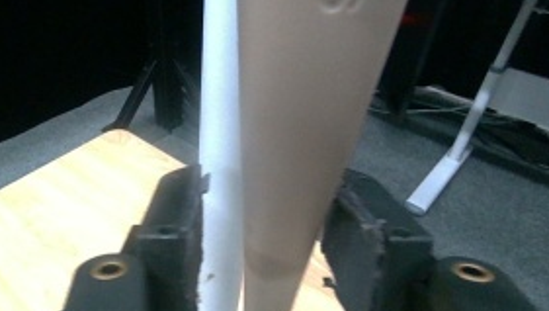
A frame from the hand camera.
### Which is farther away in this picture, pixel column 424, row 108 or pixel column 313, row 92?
pixel column 424, row 108

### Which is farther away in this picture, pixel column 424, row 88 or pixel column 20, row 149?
pixel column 424, row 88

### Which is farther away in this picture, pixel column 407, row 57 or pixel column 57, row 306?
pixel column 407, row 57

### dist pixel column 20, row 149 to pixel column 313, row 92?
1.67 m

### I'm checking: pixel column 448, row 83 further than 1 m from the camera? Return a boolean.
true

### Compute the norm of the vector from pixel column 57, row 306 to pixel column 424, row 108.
1.81 m

